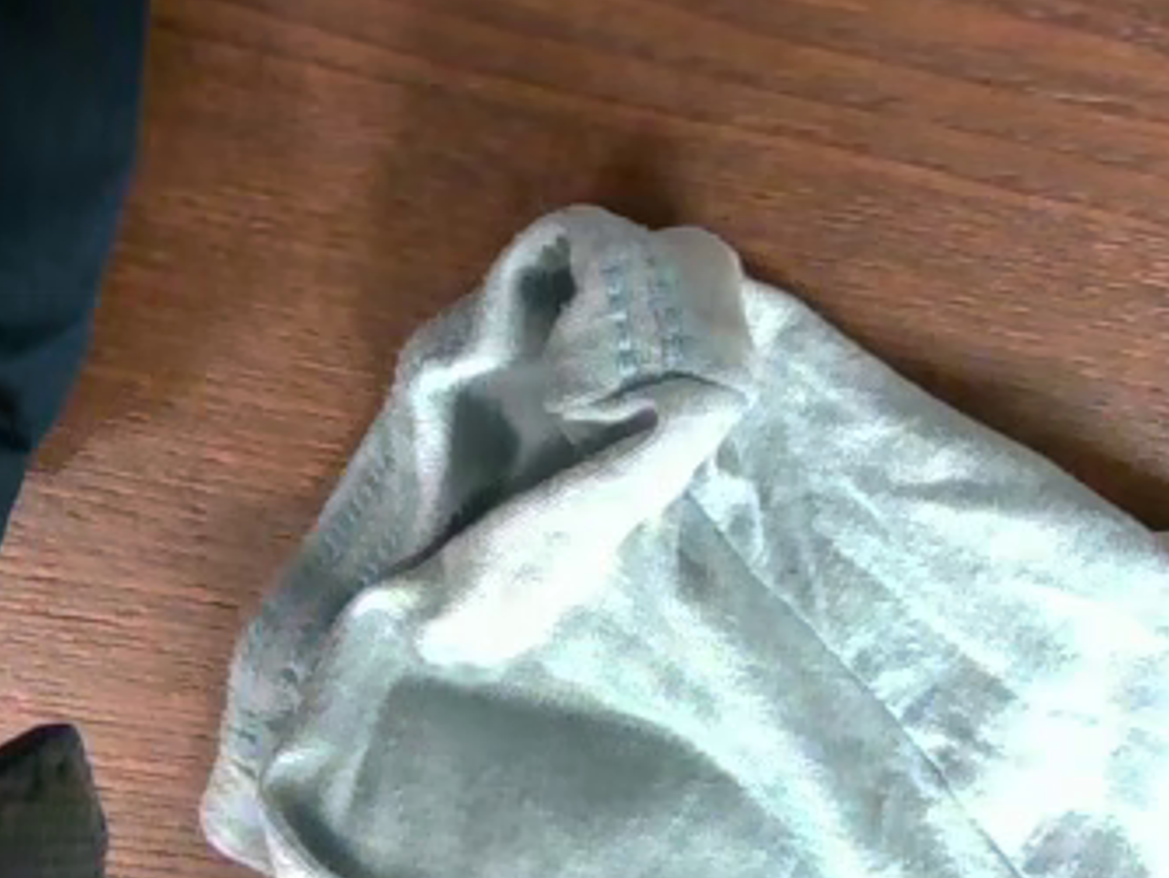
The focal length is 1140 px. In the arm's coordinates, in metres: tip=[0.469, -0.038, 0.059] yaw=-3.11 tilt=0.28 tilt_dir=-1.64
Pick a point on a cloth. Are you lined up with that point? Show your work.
Cloth: pixel (729, 690)
Where the gripper would land: (642, 552)
Offset right in the picture ≈ 0.012 m
Offset up in the picture ≈ -0.021 m
Picture right, in the arm's axes = (cos(yaw), sin(yaw)) = (cos(-3.11), sin(-3.11)) = (-1.000, -0.032)
Picture up, in the arm's axes = (-sin(yaw), cos(yaw)) = (0.032, -1.000)
Move = offset right * picture right + offset up * picture up = 0.012 * (-1.000, -0.032) + (-0.021) * (0.032, -1.000) = (-0.013, 0.021) m
Target = tip + move = (0.469, -0.038) + (-0.013, 0.021) = (0.456, -0.017) m
Length of the move = sqrt((-0.013)^2 + 0.021^2) = 0.025 m
Lined up (within 0.02 m)? 0.025 >= 0.02, so no
